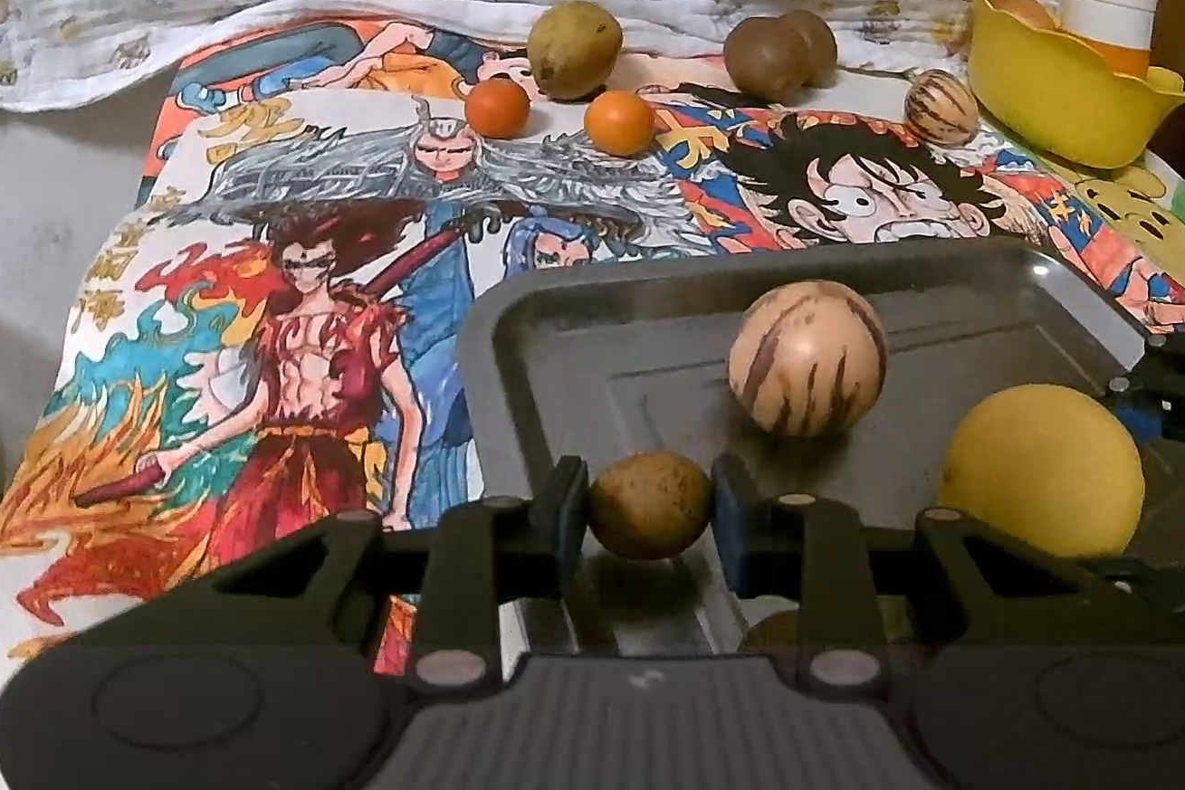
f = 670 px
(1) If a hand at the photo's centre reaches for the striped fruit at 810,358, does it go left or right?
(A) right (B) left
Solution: (A) right
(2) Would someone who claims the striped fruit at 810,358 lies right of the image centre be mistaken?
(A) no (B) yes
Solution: (A) no
